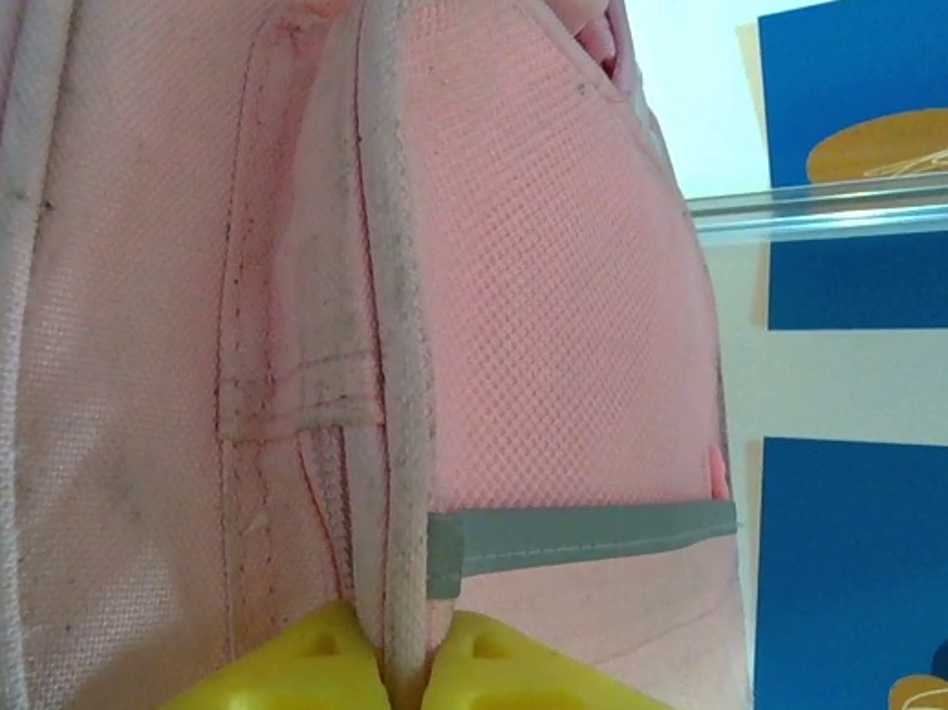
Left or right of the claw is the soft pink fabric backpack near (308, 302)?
Left, judging by the image.
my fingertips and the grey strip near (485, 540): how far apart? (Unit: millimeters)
I estimate 18mm.
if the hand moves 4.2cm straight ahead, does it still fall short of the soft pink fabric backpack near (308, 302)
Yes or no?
No
